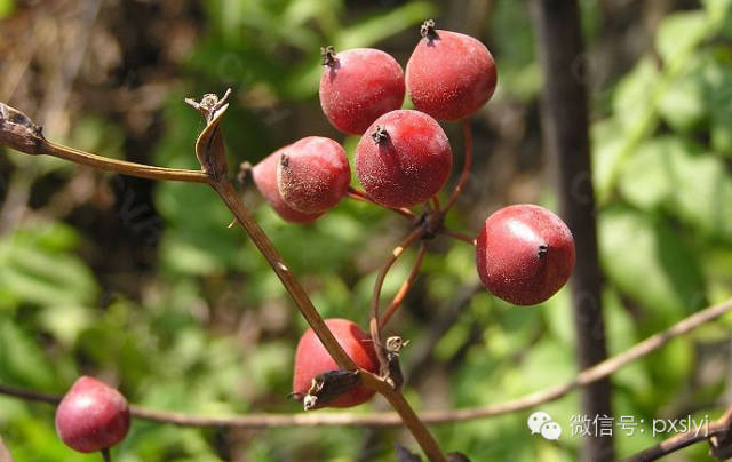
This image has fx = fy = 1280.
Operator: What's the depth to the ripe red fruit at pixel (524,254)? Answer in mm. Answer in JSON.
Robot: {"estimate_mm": 135}
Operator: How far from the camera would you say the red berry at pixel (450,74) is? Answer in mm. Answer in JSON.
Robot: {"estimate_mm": 147}
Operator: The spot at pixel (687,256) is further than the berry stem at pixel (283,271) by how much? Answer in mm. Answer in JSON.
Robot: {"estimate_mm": 84}
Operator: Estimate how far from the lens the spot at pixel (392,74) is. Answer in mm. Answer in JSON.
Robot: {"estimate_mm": 147}
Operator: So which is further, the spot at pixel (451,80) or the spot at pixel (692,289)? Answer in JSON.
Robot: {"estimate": "spot at pixel (692,289)"}
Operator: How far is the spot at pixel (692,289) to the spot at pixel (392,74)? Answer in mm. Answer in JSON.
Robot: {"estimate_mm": 88}
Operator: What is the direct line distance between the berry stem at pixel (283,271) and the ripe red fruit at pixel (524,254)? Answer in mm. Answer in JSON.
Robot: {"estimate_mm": 26}
